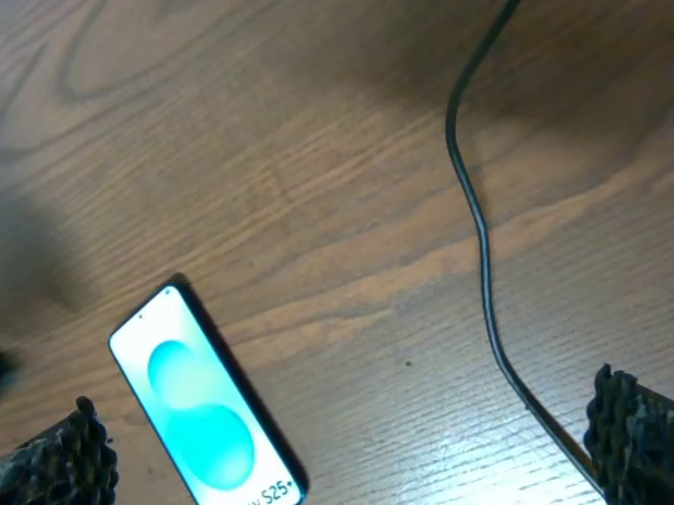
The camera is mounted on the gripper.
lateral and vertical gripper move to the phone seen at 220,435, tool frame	7.1 cm left; 15.2 cm down
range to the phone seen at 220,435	30.1 cm
